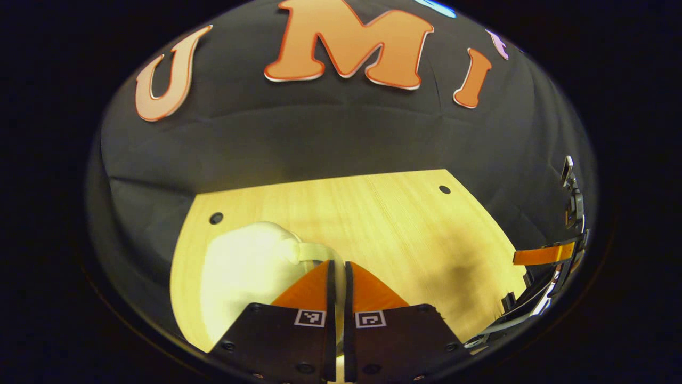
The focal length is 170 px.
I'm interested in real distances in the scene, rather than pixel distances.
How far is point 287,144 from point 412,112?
36.9 centimetres

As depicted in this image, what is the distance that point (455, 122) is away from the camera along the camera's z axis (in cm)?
45.0

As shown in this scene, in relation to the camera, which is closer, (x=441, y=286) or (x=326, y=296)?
(x=326, y=296)

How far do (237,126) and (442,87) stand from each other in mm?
573

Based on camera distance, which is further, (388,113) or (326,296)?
(388,113)

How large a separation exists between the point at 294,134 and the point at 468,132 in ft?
2.104

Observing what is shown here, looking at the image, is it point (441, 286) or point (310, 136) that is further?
point (310, 136)

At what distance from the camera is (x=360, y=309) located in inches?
2.81

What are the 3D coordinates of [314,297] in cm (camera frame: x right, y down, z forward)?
(-1.5, 6.7, 8.2)

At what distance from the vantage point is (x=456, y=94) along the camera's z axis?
13.71 inches

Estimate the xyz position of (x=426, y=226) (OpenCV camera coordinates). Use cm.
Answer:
(25.3, 10.2, 44.6)

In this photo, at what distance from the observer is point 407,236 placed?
1.354ft

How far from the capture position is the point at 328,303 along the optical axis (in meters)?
0.077

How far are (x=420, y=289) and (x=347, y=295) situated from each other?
1.075ft

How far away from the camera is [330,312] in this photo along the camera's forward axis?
0.067 m

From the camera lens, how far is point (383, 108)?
38.3cm

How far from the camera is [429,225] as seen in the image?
0.450 m
